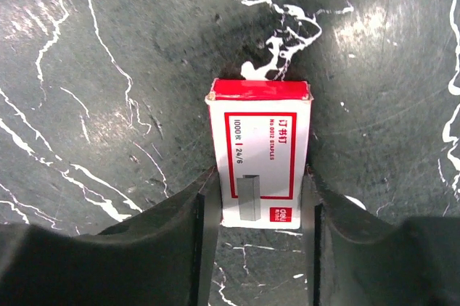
open gripper how much for the red-and-white printed carton? A rough figure will do.
0.04 m
